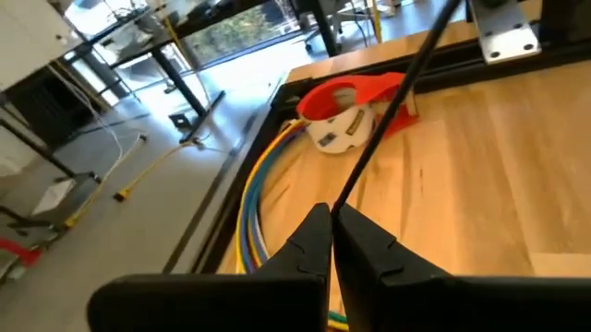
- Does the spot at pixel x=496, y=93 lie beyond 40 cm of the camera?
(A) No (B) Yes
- A
